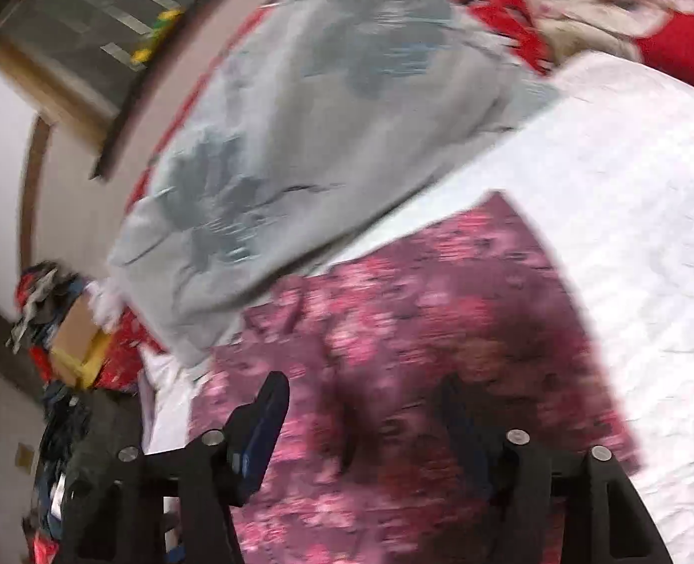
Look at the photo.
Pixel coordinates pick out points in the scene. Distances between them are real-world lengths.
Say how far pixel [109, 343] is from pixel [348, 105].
1021 millimetres
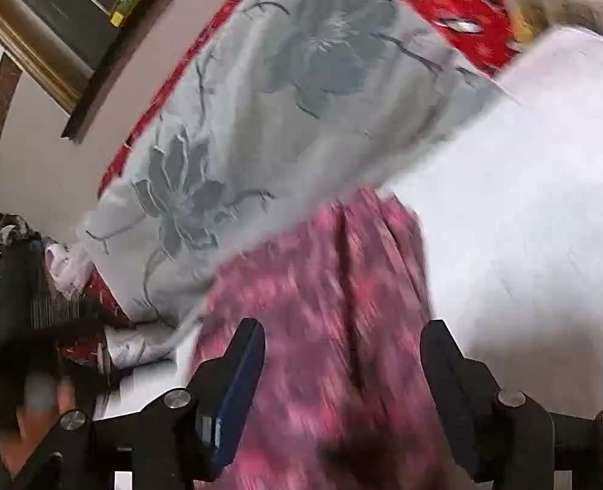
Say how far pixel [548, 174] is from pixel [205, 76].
367 millimetres
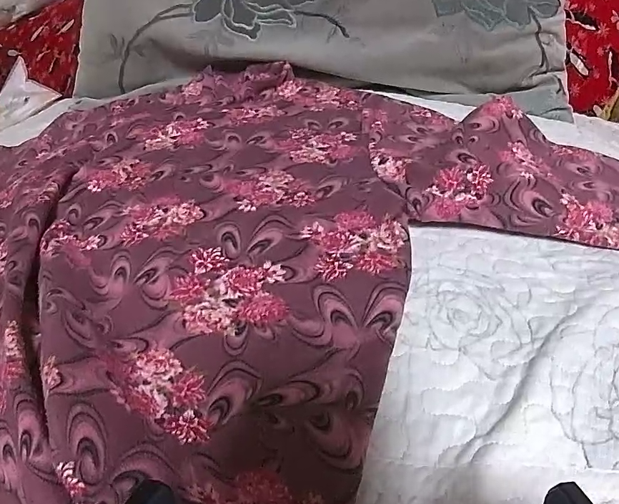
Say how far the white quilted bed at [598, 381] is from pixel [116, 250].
301 millimetres
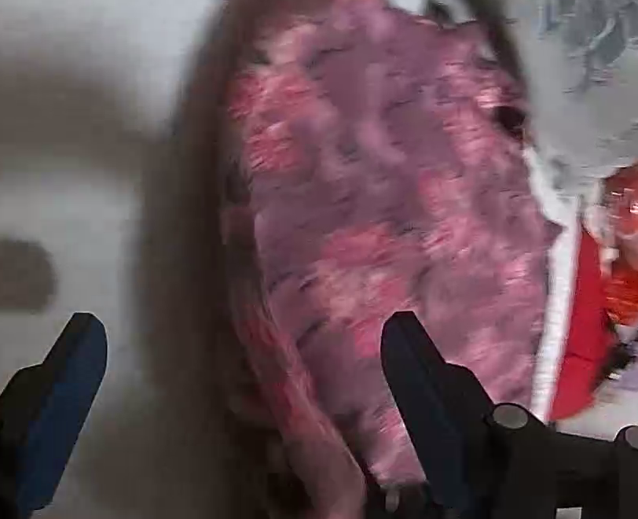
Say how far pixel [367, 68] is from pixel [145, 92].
106 millimetres
